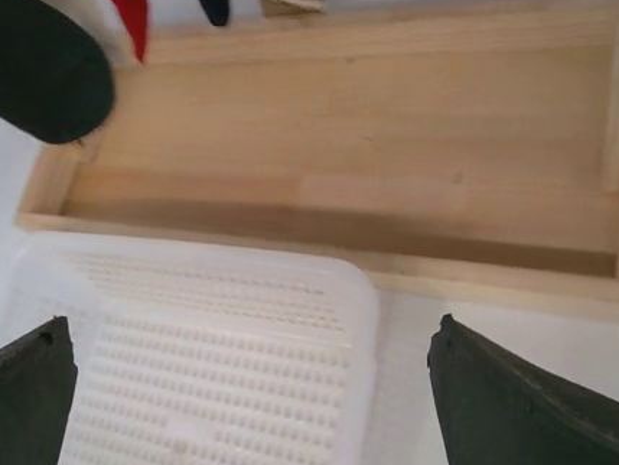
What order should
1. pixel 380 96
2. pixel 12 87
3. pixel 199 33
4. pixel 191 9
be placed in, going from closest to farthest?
pixel 12 87 < pixel 380 96 < pixel 199 33 < pixel 191 9

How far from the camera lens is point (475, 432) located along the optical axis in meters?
0.118

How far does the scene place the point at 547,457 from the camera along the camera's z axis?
90 mm

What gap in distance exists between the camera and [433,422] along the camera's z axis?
457 millimetres

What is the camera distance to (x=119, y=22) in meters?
0.456

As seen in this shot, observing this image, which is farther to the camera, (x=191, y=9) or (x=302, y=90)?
(x=191, y=9)

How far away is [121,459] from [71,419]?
0.074 m

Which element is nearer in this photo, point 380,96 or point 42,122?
point 42,122

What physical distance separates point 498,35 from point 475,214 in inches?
6.01

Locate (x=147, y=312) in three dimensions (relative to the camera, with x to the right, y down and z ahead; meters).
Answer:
(-0.156, 0.077, 0.585)

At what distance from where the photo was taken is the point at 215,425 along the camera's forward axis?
51.5 cm

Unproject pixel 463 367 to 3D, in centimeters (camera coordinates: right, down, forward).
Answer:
(3.0, 2.7, 12.5)

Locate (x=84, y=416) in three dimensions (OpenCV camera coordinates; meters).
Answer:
(-0.213, 0.174, 0.565)

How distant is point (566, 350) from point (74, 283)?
0.422 m

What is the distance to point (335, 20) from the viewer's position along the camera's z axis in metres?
0.573

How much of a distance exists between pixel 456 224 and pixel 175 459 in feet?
1.000

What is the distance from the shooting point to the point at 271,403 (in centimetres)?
50.5

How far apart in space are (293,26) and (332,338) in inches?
11.54

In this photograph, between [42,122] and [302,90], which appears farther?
[302,90]

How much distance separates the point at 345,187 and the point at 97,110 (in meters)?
0.224

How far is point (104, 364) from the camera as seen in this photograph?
0.579 m

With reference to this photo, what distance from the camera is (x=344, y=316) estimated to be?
0.461m

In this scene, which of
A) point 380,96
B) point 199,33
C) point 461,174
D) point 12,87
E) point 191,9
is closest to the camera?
point 12,87
